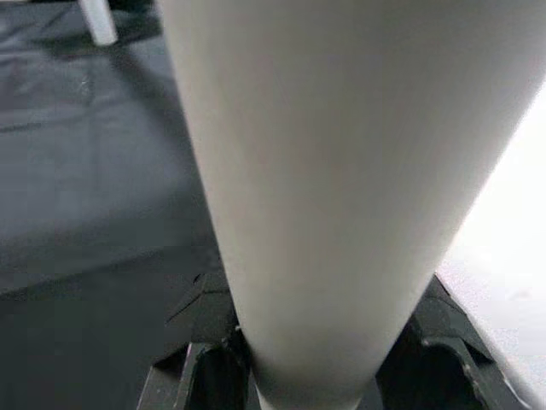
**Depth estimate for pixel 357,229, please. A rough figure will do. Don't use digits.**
forty-one millimetres

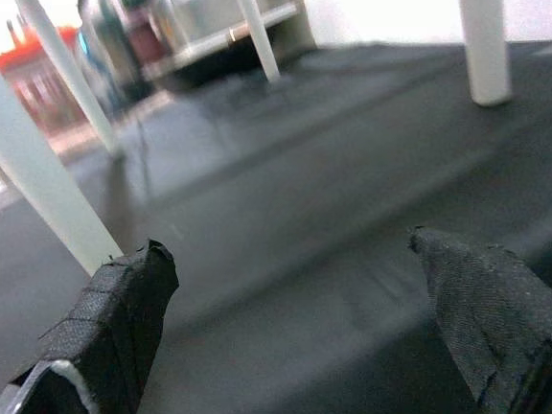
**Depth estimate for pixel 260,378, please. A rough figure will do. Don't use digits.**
one hundred ninety-seven millimetres

